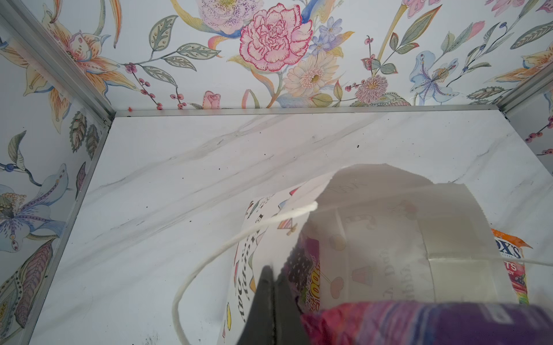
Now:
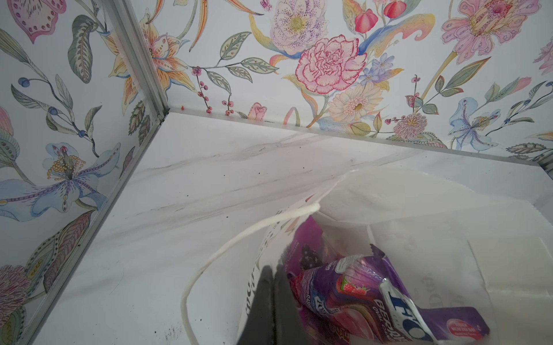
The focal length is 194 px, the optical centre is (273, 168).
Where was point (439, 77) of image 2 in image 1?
[392, 34]
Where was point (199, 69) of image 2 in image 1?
[132, 65]
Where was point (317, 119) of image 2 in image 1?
[276, 97]
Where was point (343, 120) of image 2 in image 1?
[302, 94]
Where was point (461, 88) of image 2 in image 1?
[416, 42]
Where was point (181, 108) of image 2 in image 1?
[129, 109]
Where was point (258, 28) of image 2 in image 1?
[184, 9]
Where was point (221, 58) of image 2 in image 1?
[153, 49]
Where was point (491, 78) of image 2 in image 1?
[445, 28]
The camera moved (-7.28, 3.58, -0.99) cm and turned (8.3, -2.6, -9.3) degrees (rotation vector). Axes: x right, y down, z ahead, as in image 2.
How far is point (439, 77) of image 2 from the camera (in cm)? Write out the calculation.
Same point in image 1: (392, 34)
Lens distortion: small, but non-square pixels can throw off triangulation
Estimated depth ≈ 46.0 cm
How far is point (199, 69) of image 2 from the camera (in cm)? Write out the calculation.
Same point in image 1: (132, 65)
Lens distortion: small, but non-square pixels can throw off triangulation
Estimated depth ≈ 47.8 cm
